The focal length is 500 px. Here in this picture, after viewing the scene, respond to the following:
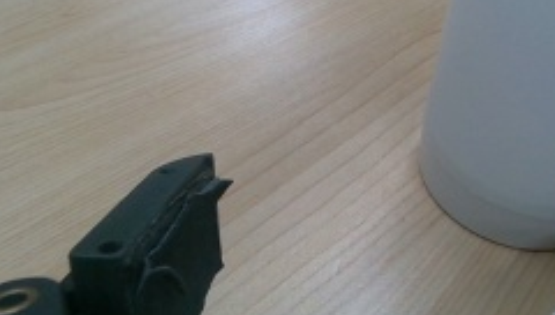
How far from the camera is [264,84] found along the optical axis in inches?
9.68

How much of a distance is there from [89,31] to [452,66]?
0.661 ft

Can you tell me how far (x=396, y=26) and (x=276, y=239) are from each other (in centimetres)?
14.5

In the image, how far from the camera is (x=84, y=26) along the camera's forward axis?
28.4cm

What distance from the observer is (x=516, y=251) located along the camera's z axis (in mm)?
180

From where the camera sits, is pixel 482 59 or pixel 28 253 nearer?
pixel 482 59

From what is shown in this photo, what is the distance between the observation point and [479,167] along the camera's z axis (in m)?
0.165

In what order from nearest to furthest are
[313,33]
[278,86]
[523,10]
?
[523,10] < [278,86] < [313,33]

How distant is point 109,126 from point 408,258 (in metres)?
0.143

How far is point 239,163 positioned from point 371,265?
0.233 feet

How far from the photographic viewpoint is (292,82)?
0.246 metres

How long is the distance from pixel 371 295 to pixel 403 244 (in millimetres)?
24

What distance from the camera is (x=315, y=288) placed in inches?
7.00

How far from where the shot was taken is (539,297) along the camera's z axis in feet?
0.550

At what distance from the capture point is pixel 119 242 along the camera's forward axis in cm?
6.9

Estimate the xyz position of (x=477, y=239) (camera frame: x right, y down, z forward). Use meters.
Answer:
(0.077, 0.032, 0.184)

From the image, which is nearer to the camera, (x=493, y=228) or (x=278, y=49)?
(x=493, y=228)

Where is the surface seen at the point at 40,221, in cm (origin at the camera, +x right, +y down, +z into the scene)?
(-9.0, 2.5, 20.5)

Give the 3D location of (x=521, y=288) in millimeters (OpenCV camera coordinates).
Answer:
(87, 47, 170)

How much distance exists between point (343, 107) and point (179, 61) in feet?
0.290

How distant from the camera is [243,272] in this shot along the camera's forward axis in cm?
18.4

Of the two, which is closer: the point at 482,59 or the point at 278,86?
the point at 482,59

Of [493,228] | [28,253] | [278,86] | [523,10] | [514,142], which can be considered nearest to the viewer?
[523,10]
